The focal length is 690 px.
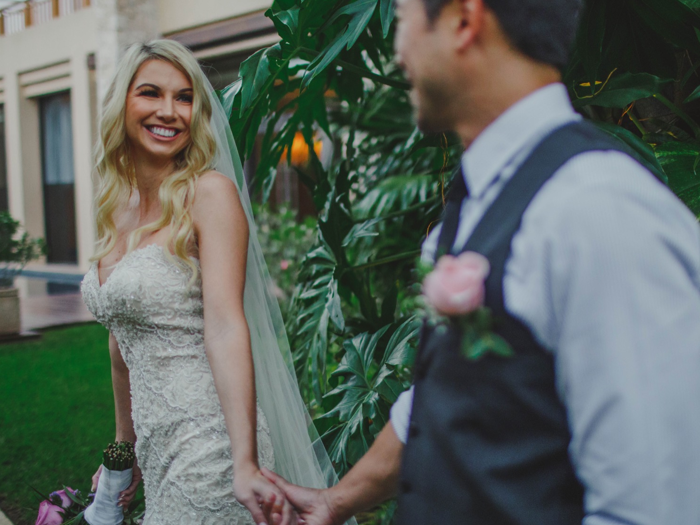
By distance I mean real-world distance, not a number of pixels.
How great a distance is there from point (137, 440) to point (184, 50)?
43.8 inches

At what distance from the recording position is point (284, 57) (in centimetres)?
225

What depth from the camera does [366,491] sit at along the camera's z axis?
4.04 ft

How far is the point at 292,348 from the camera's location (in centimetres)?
320

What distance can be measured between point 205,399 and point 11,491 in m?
2.68

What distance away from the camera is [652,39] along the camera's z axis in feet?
5.85

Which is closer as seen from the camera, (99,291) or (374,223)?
(99,291)

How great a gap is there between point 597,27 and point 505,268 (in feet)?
3.98

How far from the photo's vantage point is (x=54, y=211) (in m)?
16.2

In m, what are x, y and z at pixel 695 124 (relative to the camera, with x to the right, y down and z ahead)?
(0.96, -0.38, 1.91)

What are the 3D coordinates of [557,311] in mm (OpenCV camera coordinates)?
(233, 55, 774)

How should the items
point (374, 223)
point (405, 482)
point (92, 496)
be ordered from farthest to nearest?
1. point (374, 223)
2. point (92, 496)
3. point (405, 482)

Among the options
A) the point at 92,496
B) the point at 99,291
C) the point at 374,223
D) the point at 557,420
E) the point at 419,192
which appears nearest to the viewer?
the point at 557,420

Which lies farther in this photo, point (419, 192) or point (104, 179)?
point (419, 192)

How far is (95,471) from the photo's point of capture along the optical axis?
401cm

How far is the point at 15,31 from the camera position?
16.4 metres

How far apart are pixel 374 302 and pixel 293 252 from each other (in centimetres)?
393

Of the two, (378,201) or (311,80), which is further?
(378,201)

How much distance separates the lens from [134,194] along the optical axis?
218 cm

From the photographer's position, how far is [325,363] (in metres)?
2.85

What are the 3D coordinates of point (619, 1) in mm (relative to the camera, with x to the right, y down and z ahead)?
(681, -661, 1745)

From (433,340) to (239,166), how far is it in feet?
4.52

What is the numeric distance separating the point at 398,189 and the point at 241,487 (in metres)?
2.44
